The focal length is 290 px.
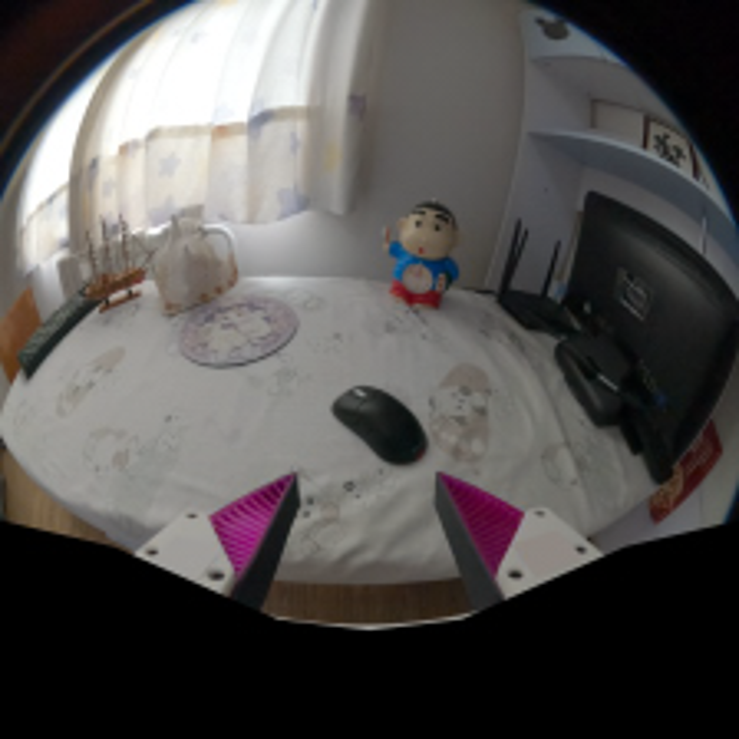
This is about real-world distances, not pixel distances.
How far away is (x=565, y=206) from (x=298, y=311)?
36.48 inches

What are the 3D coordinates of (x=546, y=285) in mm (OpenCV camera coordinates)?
(510, -240, 698)

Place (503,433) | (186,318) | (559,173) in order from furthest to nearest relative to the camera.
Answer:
(559,173), (186,318), (503,433)

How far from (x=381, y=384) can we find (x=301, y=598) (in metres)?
0.859

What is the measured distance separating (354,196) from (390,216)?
149 millimetres

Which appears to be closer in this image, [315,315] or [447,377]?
[447,377]

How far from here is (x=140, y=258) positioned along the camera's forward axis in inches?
18.96

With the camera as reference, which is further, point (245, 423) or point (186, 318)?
point (186, 318)

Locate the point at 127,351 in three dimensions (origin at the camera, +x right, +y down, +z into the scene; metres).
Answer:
(-0.440, -0.031, 0.379)

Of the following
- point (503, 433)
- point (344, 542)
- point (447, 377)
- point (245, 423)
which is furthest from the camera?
point (447, 377)

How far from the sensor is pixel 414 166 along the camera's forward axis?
0.676 m

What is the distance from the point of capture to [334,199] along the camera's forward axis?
67.5 cm

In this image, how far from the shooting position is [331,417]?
35.5 centimetres

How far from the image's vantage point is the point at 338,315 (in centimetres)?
53.8

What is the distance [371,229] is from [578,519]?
34.22 inches

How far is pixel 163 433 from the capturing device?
0.941 feet

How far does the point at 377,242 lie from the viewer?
2.726ft

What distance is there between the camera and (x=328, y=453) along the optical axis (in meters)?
0.315

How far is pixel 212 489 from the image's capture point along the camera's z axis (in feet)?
0.831

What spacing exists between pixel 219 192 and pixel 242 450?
2.322 feet

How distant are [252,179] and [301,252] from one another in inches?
12.05

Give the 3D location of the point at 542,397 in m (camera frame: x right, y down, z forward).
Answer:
(0.297, 0.050, 0.431)

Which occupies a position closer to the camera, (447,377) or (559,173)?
(447,377)
